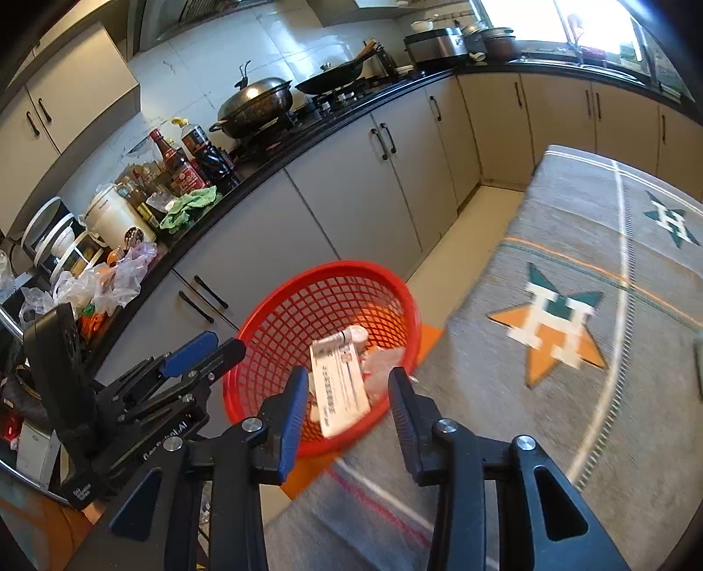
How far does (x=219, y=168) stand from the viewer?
2.326 feet

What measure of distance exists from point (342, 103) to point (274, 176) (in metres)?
0.472

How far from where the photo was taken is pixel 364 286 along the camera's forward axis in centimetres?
29.1

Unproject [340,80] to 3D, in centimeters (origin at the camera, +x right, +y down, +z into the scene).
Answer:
(-2.7, -92.4, 83.0)

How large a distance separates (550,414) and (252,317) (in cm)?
30.4

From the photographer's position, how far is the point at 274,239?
28.02 inches

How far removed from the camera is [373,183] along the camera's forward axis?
2.860ft

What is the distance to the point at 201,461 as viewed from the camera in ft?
0.202

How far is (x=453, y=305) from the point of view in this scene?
105.5 cm

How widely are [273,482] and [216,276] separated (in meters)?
0.663

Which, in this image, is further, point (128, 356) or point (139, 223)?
point (139, 223)

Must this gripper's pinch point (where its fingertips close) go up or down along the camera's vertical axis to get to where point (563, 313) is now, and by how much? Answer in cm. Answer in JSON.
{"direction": "up", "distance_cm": 2.8}

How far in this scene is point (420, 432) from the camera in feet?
0.240

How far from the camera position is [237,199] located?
0.595 m

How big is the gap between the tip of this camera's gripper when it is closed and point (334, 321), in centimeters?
21.8

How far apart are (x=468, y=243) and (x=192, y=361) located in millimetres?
1299

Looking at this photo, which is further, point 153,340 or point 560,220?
point 153,340

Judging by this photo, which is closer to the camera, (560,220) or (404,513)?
(404,513)

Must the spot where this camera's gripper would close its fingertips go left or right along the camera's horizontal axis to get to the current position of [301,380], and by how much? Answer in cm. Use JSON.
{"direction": "left", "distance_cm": 2.0}

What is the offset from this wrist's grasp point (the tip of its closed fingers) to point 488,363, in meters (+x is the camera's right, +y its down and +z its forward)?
(0.096, 0.005, 0.035)

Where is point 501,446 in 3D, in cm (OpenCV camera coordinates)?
(4.7, 4.4, 6.4)

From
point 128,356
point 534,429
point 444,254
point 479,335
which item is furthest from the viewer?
point 444,254

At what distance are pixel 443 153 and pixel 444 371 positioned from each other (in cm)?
124.6

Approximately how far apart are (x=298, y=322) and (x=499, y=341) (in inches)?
9.38

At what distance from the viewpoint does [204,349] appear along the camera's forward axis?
20.8cm

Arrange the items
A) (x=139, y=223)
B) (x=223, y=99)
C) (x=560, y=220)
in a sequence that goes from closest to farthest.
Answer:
(x=560, y=220) < (x=139, y=223) < (x=223, y=99)

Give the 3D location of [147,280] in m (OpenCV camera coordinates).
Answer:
(-0.466, -0.053, 0.505)
